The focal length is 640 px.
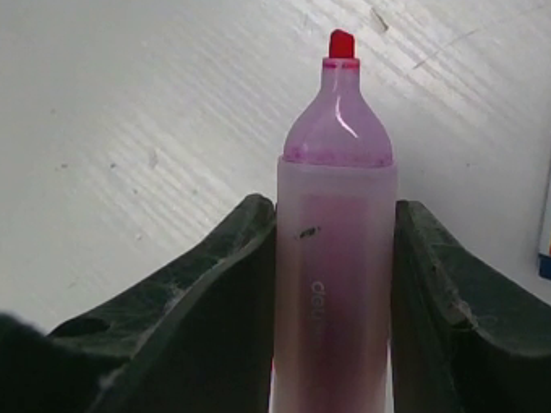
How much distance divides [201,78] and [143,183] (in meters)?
0.040

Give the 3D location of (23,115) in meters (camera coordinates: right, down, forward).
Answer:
(-0.085, -0.031, 0.224)

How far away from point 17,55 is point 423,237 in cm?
16.9

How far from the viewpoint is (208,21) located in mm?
208

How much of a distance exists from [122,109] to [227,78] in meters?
0.037

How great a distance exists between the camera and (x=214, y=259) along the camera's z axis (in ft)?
0.339

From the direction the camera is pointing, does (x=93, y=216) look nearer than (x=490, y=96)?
No

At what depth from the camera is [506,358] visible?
0.041 meters

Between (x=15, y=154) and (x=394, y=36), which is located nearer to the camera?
(x=394, y=36)

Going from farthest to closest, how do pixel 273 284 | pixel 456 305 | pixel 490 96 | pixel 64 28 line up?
pixel 64 28 → pixel 490 96 → pixel 273 284 → pixel 456 305

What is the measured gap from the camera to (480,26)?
0.626 ft

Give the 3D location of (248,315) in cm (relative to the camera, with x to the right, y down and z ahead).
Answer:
(-0.3, 1.5, 9.1)

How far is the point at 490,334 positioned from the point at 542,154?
141 millimetres

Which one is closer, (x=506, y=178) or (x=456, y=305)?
(x=456, y=305)

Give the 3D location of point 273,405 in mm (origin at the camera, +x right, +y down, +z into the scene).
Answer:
(0, 41, 137)

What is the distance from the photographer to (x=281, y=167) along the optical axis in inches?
5.29

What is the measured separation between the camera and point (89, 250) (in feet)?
0.738

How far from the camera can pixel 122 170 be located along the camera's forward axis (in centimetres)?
21.9

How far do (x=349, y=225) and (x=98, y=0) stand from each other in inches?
5.33

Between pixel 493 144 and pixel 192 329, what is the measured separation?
145mm

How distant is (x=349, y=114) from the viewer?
130 mm

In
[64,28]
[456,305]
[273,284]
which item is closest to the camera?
[456,305]

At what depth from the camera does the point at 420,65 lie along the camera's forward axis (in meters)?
0.196
